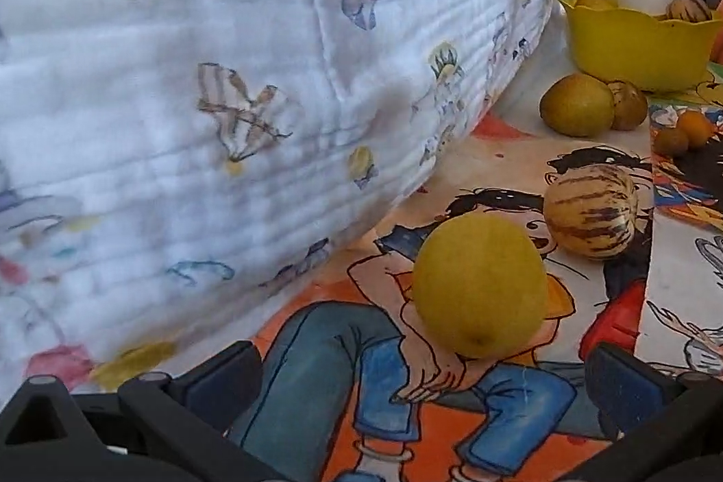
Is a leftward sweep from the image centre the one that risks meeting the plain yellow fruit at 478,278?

no

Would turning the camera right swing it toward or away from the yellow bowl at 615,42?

toward

